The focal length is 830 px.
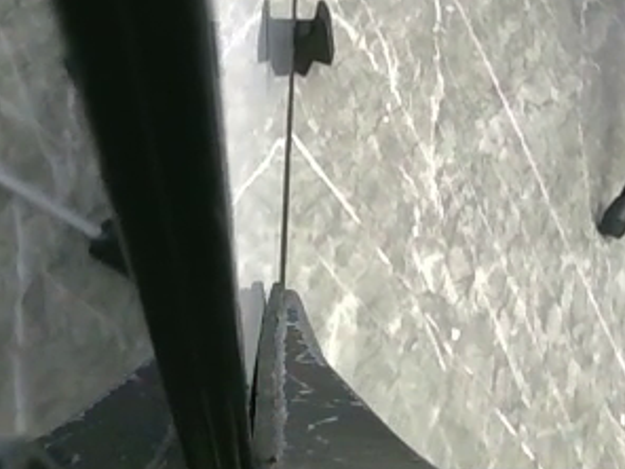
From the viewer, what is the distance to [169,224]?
6.2cm

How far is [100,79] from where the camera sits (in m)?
0.053

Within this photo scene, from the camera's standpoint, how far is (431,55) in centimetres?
50.6

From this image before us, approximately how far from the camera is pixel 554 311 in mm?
489

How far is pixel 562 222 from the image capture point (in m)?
0.531

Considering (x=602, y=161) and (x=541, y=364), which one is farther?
(x=602, y=161)

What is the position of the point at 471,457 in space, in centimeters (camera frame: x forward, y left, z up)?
(39.9, -7.6, -10.6)

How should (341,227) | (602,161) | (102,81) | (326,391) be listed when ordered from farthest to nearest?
(602,161) > (341,227) > (326,391) > (102,81)

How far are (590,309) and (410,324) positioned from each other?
6.51 inches

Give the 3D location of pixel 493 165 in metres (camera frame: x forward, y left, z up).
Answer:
(0.505, -0.109, 0.042)

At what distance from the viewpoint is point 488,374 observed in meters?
0.430

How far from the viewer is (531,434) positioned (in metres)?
0.434

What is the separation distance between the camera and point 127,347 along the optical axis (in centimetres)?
30.4

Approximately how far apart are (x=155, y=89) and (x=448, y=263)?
39.6 cm

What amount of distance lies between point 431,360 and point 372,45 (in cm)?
18.3

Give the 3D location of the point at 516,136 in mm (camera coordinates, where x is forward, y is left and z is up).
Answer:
(535, -131, 63)

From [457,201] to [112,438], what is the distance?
402mm

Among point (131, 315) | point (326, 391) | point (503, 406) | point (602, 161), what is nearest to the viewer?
point (326, 391)

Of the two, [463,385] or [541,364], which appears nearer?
[463,385]

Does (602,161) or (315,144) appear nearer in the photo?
(315,144)

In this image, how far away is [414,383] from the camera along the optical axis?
39.3 centimetres

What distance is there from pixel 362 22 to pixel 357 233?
5.45 inches

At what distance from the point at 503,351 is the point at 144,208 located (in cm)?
40.5
